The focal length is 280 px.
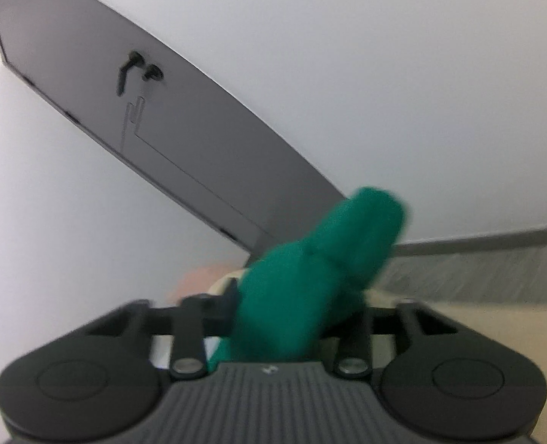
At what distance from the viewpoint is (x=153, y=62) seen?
61.2 cm

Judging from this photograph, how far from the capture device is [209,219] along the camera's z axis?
1.522 meters

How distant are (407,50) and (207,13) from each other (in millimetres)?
380

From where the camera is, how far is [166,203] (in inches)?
56.88

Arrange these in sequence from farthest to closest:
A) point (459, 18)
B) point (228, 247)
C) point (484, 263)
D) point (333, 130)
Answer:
1. point (228, 247)
2. point (484, 263)
3. point (333, 130)
4. point (459, 18)

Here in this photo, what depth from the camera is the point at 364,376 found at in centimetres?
5.5

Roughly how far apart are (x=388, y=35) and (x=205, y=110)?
529mm

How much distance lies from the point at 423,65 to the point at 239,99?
1.407ft

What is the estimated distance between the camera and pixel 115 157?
1311 mm

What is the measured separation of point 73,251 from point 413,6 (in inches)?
60.85

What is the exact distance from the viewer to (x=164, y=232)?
1416mm

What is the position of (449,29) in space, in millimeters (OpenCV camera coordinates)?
(257, -278, 276)

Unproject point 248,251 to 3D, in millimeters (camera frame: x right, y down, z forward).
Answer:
(-148, 173, 1668)

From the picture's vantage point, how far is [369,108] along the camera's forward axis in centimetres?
49.1

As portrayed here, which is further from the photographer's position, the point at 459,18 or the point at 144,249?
the point at 144,249

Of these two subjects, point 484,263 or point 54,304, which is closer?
point 484,263

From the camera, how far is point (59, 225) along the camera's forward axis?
3.658ft

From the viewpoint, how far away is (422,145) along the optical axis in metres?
0.501

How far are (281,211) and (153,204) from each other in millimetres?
755

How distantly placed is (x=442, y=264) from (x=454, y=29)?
784mm

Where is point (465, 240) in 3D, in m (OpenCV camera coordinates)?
(0.565, 0.058, 0.689)

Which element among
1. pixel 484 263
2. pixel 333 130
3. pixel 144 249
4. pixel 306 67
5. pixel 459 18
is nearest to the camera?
pixel 459 18
